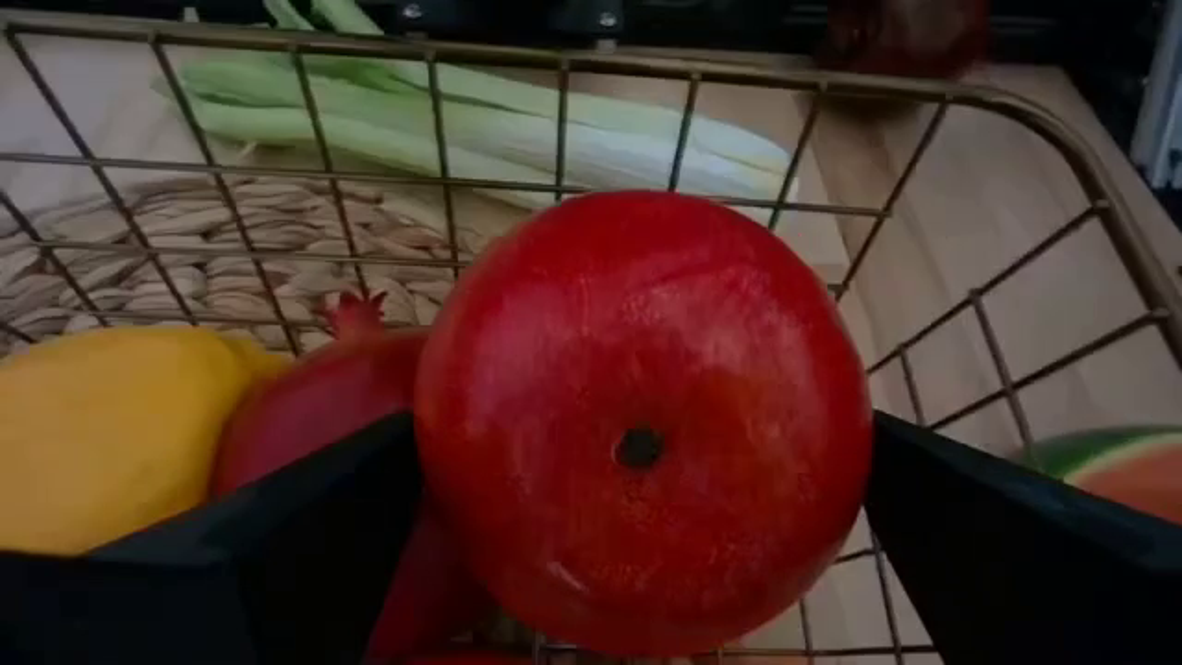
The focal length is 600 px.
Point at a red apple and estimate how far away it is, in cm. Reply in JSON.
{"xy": [643, 416], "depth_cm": 7.9}
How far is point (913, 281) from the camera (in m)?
0.288
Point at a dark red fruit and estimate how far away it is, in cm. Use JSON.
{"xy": [316, 416], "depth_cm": 13.0}
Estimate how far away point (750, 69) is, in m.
0.132
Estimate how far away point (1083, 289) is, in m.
0.296
